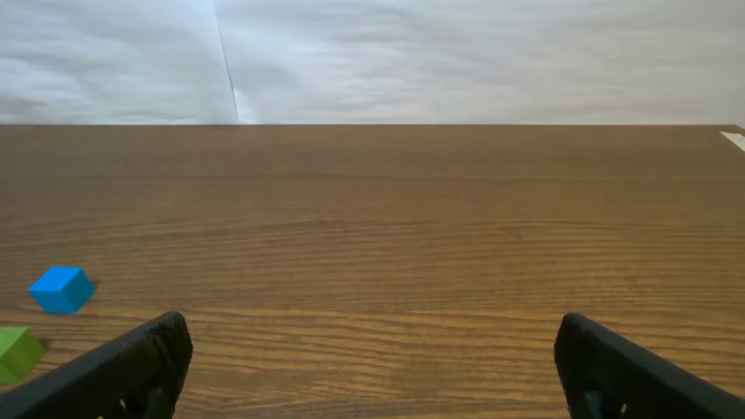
Query: Which side edge of the image is the small green plastic-looking cube @ (21, 348) close to, left or right?
(A) right
(B) left
Result: B
Query: Pushing the small green plastic-looking cube @ (21, 348) from its left side in the image, would it travel toward the middle or the edge of the photo?
(A) the edge
(B) the middle
Result: B
